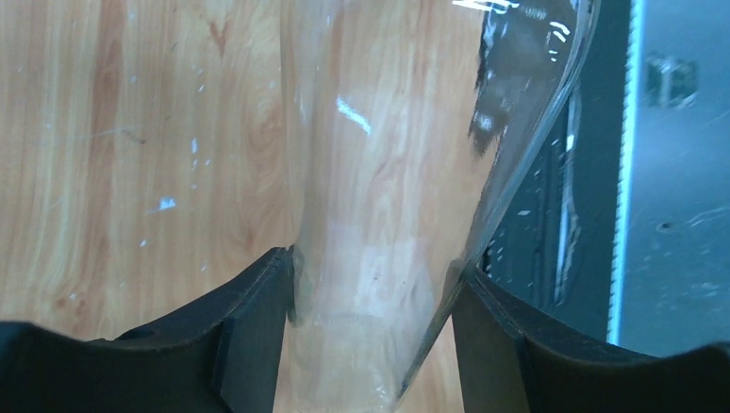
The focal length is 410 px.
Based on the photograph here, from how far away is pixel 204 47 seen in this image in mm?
270

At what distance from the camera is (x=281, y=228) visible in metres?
0.281

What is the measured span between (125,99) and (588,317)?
38.2cm

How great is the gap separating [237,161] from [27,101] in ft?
0.409

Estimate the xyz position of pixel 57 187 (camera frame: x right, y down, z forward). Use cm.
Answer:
(-18.8, -1.2, 25.1)

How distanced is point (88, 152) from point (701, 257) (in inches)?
19.60

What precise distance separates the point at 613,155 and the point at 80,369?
0.386m

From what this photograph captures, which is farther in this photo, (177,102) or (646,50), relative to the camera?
(646,50)

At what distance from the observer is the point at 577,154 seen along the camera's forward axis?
331mm

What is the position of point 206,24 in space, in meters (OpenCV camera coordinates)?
(-0.104, -0.120, 0.270)

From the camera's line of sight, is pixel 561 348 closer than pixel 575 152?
Yes

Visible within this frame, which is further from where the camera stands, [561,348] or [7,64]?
[7,64]

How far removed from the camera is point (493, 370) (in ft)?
0.284

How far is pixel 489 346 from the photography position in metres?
0.090

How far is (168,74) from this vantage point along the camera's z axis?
26.6 cm

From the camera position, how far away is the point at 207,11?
0.889ft

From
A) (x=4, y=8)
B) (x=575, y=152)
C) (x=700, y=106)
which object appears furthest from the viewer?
(x=700, y=106)

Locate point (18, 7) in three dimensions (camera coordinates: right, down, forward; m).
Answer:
(-0.206, -0.119, 0.247)

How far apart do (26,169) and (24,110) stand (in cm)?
3.5

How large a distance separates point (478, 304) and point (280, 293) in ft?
0.187

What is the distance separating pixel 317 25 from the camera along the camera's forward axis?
0.174 metres

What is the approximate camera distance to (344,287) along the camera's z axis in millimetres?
125

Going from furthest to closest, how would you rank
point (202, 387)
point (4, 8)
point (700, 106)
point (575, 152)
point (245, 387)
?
point (700, 106) → point (575, 152) → point (4, 8) → point (245, 387) → point (202, 387)
